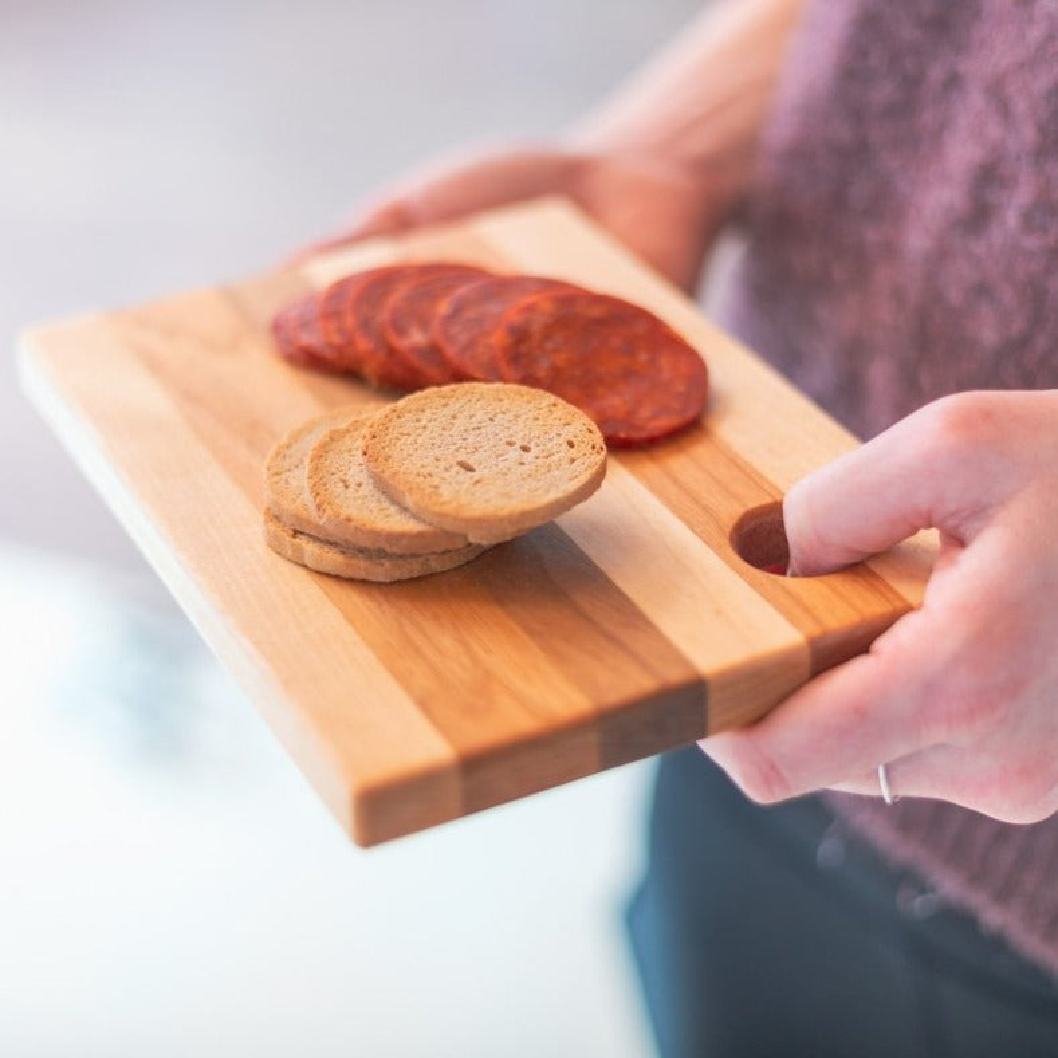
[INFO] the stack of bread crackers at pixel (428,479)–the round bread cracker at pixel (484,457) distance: 1.5 centimeters.
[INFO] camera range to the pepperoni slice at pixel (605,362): 62.2 centimeters.
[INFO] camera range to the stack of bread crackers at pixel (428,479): 55.5 centimeters.
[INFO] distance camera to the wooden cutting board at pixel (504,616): 55.2 centimeters.
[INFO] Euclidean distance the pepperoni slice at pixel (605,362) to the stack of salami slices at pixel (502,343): 2.7 centimeters.
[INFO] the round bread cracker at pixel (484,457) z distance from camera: 56.1 centimeters.
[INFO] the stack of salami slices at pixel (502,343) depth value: 61.5 centimeters.
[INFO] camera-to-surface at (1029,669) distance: 52.2 centimeters.
